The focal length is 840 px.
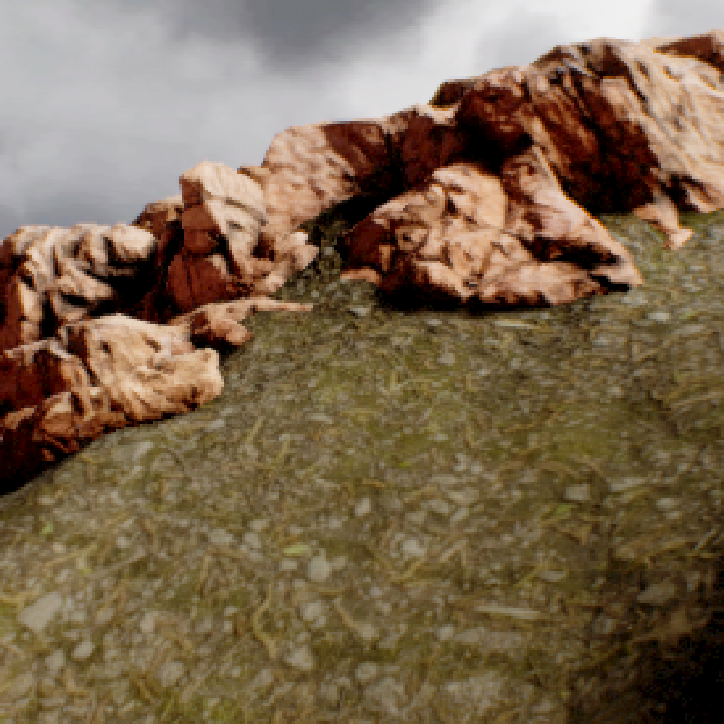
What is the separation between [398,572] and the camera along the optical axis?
26.3 metres

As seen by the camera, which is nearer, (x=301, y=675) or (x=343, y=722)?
(x=343, y=722)

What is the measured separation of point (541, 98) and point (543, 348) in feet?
59.7

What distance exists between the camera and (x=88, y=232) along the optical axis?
5870cm

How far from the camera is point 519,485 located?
95.6ft

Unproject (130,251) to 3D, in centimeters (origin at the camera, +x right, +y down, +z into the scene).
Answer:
(-1667, -795, 5871)

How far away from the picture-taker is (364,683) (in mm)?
22235

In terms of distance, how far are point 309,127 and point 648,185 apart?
2284 cm

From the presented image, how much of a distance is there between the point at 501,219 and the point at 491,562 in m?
25.1

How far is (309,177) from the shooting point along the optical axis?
56245 millimetres

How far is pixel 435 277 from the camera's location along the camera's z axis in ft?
140

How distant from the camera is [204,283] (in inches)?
1994

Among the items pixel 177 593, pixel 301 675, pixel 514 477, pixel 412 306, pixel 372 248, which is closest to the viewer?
pixel 301 675

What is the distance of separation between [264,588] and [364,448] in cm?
802

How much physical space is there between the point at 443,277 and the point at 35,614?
25.3 m

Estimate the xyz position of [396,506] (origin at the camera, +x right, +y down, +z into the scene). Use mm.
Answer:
(1072, 4948, 29331)

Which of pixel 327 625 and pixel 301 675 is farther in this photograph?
pixel 327 625

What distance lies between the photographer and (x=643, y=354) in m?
35.7

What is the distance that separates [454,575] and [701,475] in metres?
7.86

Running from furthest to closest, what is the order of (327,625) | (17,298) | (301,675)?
(17,298), (327,625), (301,675)

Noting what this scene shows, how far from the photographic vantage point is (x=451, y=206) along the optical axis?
47246 millimetres

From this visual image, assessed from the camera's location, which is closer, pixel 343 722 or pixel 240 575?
pixel 343 722

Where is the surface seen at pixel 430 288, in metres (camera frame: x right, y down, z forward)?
(3.27, -3.73, 42.50)
